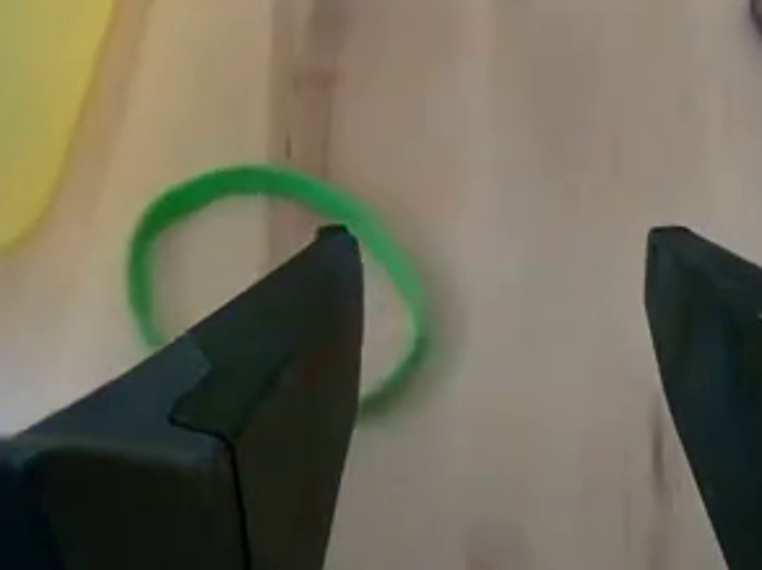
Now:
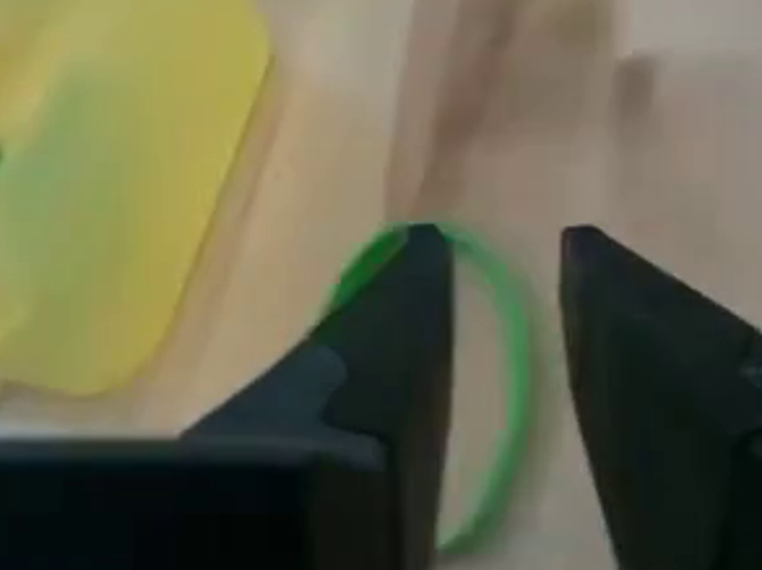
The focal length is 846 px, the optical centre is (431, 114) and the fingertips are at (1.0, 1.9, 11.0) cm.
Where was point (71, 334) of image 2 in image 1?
out of view
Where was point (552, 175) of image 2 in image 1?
[439, 5]
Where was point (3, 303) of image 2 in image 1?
out of view
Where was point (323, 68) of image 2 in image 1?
out of view
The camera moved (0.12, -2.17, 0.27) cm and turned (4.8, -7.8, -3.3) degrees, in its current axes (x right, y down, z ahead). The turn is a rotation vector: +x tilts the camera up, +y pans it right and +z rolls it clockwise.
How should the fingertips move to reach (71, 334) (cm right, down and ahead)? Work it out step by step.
Same point in image 1: out of view, so can't triangulate
Depth ≈ 17.1 cm
Right of the camera = (x - centre x) · depth / focal length = (71 - 431) · 17.1 / 846 = -7.3 cm
Down from the camera = (y - centre y) · depth / focal length = (334 - 114) · 17.1 / 846 = 4.4 cm
Offset = (right, down, depth) - fingertips = (-7.3, 4.4, 17.1) - (1.0, 1.9, 11.0) = (-8.3, 2.5, 6.1) cm
Between the fingers? no
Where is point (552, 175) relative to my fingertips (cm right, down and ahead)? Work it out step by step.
Same point in image 1: (439, 5)
Lens distortion: small
Without the rotation = (439, 5) rotated by (-4.8, 7.8, 3.3) degrees = (559, 80)
Disparity in y = 80 - 175 = -95 px
Pixels from centre = 80 - 114 = -34 px
Depth = (focal length · move down - pixels from centre · move ahead) / disparity = (846 · (-2.17) - (-34) · 0.27) / (-95) = (-1835.82 - (-9.18)) / (-95) = -1826.64 / (-95) = 19.2 cm
Right of the camera = (x - centre x) · depth / focal length = (552 - 431) · 19.2 / 846 = 2.7 cm
Down from the camera = (y - centre y) · depth / focal length = (175 - 114) · 19.2 / 846 = 1.4 cm
Offset = (right, down, depth) - fingertips = (2.7, 1.4, 19.2) - (1.0, 1.9, 11.0) = (1.7, -0.5, 8.2) cm
Between the fingers? no
